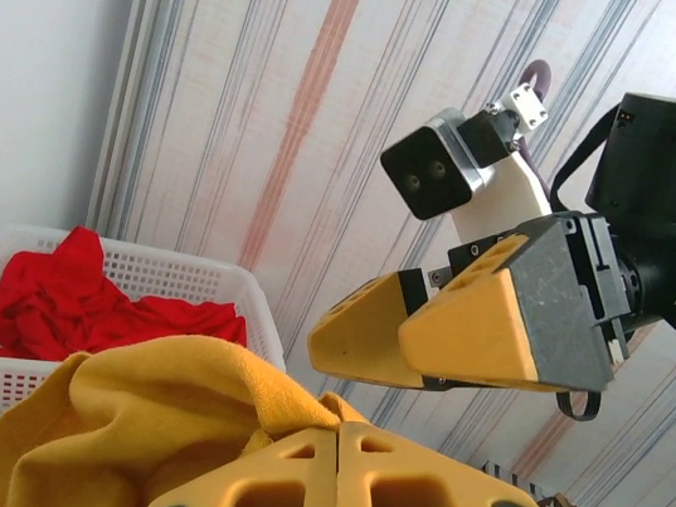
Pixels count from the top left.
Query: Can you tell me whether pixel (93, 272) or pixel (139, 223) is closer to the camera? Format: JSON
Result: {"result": "pixel (93, 272)"}
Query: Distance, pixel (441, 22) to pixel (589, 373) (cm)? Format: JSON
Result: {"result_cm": 55.2}
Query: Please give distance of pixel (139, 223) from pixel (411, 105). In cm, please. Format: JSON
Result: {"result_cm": 46.9}
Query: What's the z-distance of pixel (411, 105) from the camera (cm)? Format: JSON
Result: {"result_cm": 64.0}
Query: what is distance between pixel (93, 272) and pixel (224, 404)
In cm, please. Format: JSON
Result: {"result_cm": 61.7}
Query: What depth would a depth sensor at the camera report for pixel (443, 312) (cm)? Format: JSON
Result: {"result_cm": 14.9}
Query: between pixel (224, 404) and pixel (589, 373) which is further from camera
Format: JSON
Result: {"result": "pixel (589, 373)"}
